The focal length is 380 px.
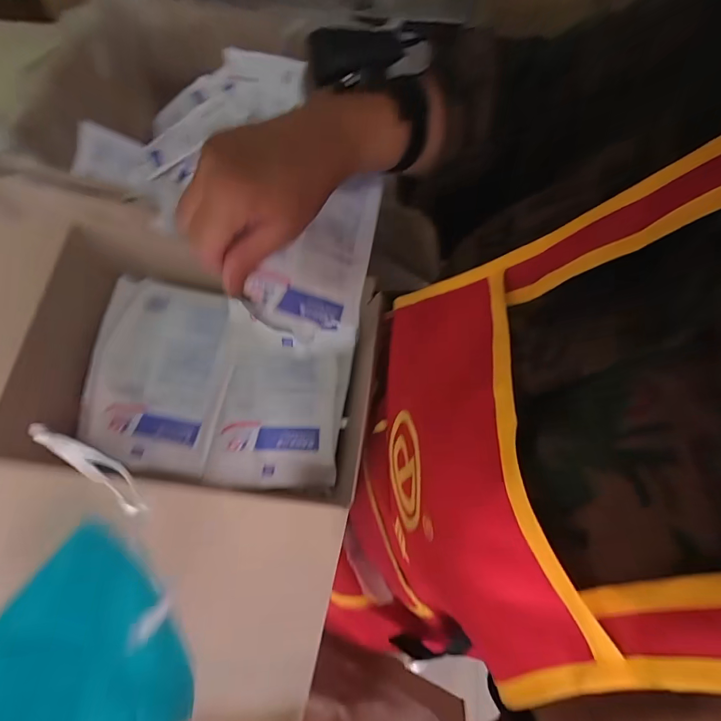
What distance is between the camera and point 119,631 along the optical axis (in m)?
0.167

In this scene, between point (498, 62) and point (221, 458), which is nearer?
point (498, 62)

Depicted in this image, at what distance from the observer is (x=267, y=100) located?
783 mm

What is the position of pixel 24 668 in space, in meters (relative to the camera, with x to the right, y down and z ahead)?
(-0.118, 0.108, 0.134)

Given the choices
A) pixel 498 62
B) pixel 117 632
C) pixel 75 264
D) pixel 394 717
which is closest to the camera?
pixel 117 632

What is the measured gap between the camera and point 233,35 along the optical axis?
2.528 feet

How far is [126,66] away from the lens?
85.2 cm

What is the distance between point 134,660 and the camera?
0.559 feet

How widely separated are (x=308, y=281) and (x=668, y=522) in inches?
10.55

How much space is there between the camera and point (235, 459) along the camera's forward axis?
0.358 meters

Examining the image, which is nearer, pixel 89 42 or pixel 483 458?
pixel 483 458

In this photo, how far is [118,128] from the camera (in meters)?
0.968

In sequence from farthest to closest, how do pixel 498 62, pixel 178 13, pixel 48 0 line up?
pixel 48 0 > pixel 178 13 > pixel 498 62

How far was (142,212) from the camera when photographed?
54.7 centimetres

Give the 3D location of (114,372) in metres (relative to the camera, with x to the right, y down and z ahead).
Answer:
(-0.249, 0.012, 0.386)

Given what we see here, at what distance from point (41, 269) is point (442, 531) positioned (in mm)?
395

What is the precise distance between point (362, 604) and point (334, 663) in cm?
16.9

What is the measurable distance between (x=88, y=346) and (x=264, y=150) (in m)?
0.292

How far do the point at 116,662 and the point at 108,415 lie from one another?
0.263 m

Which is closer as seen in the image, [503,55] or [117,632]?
[117,632]

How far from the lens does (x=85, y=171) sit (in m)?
0.766

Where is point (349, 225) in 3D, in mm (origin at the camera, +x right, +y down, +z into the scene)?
(-9, -117, 331)

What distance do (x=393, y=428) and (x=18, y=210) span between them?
0.678 metres
